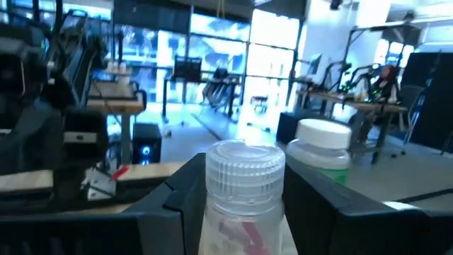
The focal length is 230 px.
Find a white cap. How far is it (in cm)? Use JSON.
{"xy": [324, 134], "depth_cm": 21.6}
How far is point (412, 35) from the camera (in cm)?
347.9
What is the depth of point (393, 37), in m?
3.511
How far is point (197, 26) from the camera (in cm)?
437.3
